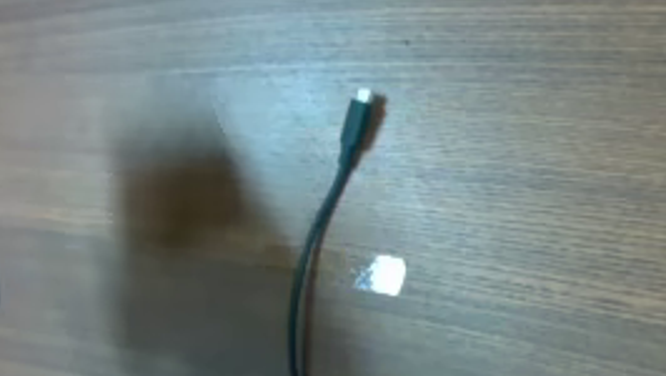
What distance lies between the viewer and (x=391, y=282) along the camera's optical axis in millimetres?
394

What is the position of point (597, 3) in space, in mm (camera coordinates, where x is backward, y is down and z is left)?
(-362, -85, -122)

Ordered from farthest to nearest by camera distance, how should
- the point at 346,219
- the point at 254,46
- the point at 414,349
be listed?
the point at 254,46, the point at 346,219, the point at 414,349

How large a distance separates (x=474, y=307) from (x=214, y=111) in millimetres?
197

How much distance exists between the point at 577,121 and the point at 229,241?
0.201 metres

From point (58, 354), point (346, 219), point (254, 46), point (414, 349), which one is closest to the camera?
point (414, 349)

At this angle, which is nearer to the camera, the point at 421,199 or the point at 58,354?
the point at 421,199

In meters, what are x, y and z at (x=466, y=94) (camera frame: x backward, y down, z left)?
(-0.391, -0.045, -0.066)

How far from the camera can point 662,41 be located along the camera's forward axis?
34.2 centimetres

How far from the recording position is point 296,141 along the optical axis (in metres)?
0.442

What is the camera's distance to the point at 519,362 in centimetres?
35.1

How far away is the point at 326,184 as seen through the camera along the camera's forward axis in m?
0.426

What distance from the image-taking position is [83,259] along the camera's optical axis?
1.681 feet

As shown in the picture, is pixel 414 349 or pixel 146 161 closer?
pixel 414 349

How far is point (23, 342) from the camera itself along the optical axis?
0.528m

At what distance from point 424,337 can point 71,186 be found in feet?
0.861

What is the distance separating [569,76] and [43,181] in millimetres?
343

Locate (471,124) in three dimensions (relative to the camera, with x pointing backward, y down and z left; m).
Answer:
(-0.386, -0.030, -0.068)

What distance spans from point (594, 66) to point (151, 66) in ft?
0.898

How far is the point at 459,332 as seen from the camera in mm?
370

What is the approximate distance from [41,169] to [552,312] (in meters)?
0.350

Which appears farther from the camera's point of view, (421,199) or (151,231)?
(151,231)

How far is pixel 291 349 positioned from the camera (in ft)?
1.370
